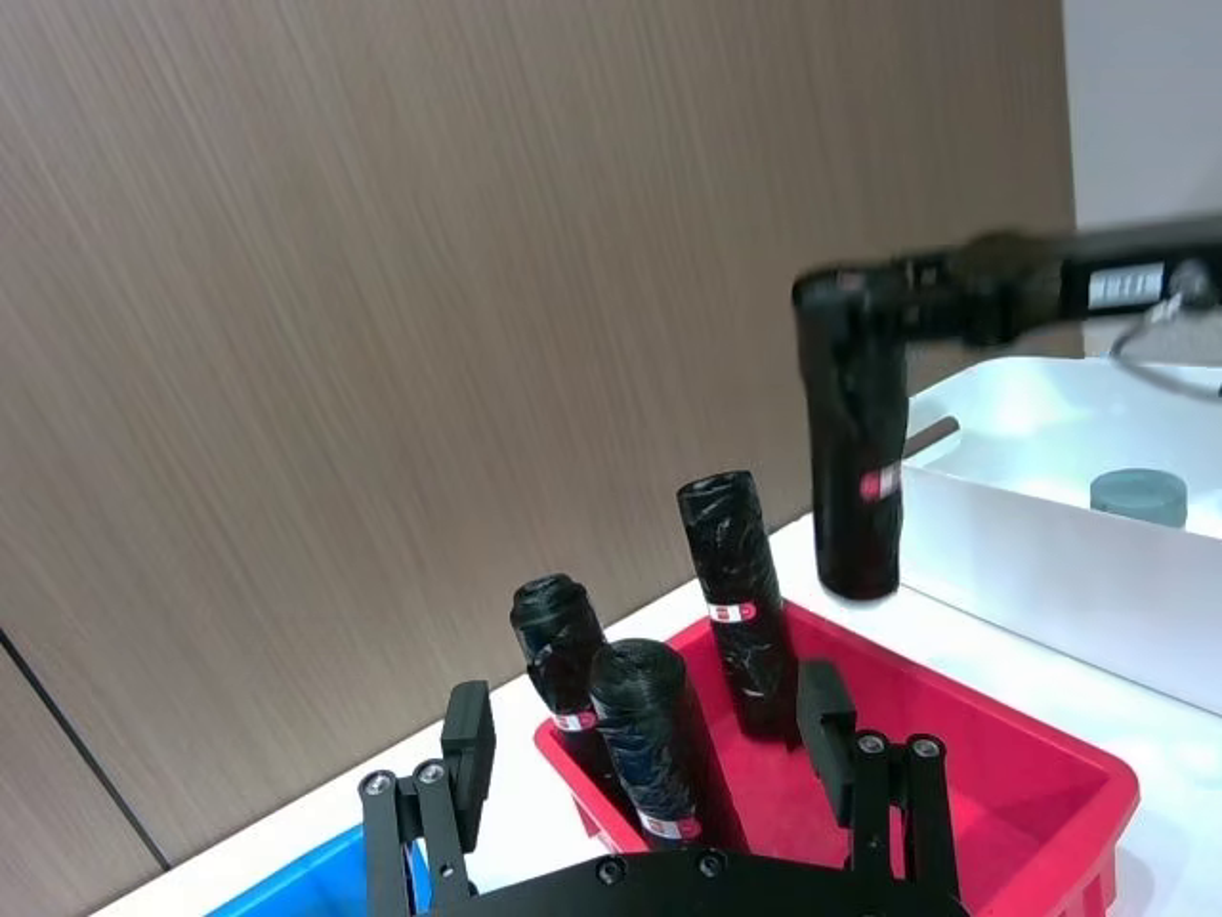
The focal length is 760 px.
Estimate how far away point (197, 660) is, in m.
0.50
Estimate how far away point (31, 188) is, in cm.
41.7
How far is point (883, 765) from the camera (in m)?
0.16
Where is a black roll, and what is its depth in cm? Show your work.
Pixel: (652, 717)
Endpoints: (615, 768), (709, 735)
Size in the image = sqrt((709 - 615)^2 + (768 - 735)^2) = 100 px
True size: about 4.1 cm
Distance = focal length * true size / size in the image = 760 * 4.1 / 100 = 31.2 cm
